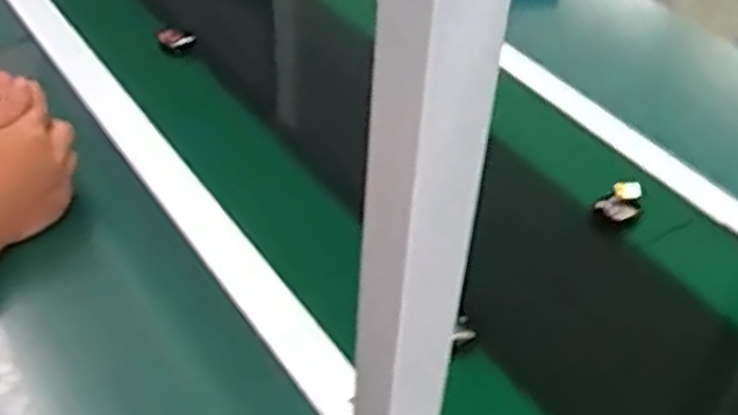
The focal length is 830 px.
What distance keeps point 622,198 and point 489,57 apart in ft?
1.501

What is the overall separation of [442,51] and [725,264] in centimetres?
52.8

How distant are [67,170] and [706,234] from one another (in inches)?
22.17

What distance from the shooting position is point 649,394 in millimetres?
853

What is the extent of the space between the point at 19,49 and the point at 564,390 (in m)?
0.680

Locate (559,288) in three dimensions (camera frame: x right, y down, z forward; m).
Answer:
(0.190, 0.081, 0.807)

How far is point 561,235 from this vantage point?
77.6cm

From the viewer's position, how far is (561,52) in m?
1.218

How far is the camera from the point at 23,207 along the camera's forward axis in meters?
0.680

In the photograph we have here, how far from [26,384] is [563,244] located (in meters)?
0.467

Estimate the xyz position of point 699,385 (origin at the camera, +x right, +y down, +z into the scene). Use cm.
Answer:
(34.8, 18.6, 83.4)

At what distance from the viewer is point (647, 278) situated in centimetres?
78.8

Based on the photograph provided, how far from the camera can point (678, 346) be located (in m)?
0.822

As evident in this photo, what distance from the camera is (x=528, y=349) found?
0.852 m

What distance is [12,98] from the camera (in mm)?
696

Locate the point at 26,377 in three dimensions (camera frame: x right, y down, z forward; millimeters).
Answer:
(-231, 117, 581)

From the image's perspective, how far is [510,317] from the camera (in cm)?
83.0
